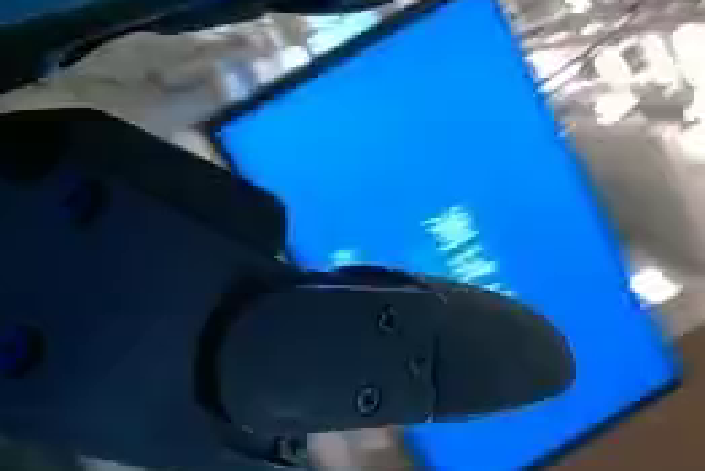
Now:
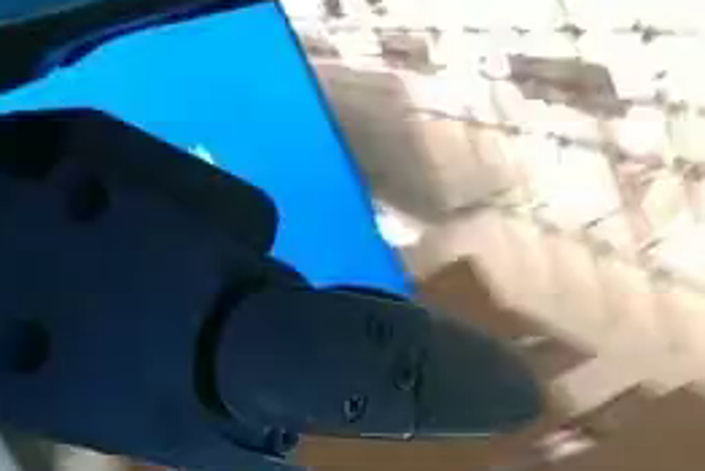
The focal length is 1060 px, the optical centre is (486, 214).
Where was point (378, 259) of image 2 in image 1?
[627, 316]
